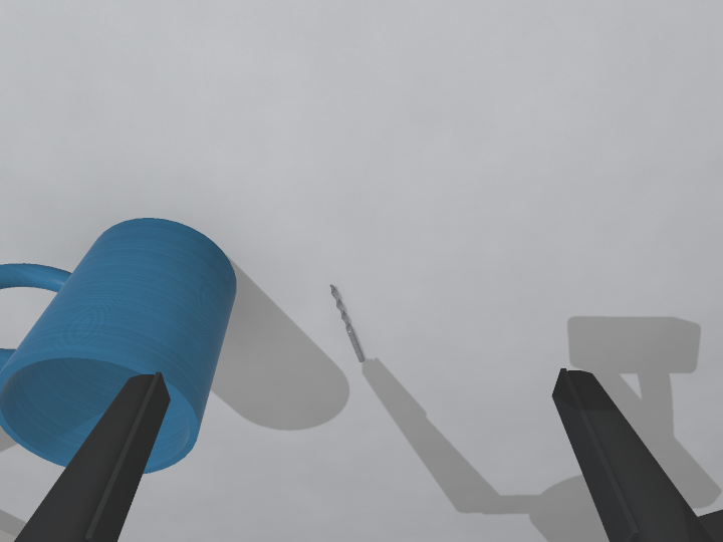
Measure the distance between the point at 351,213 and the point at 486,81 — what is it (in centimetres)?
7.6

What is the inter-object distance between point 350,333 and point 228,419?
103 millimetres

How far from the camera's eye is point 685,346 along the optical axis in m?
0.278

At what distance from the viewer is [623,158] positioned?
0.689 ft

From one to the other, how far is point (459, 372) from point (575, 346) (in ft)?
0.213

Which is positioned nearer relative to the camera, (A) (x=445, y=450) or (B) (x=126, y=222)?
(B) (x=126, y=222)

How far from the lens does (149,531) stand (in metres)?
0.376

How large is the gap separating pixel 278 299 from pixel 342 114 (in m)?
0.098

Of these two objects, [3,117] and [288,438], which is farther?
[288,438]

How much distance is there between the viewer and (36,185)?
0.684 ft

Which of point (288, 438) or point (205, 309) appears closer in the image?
point (205, 309)

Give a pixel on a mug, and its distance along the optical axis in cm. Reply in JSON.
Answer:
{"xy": [124, 318], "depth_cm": 16.9}

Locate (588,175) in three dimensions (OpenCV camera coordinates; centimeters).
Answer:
(9.7, -4.1, 21.4)

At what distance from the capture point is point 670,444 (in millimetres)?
333

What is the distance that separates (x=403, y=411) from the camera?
303mm

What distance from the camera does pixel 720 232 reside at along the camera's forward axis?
0.234 m

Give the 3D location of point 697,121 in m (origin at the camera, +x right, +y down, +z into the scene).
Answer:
(0.135, -0.060, 0.202)

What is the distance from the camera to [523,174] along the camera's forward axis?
0.213m
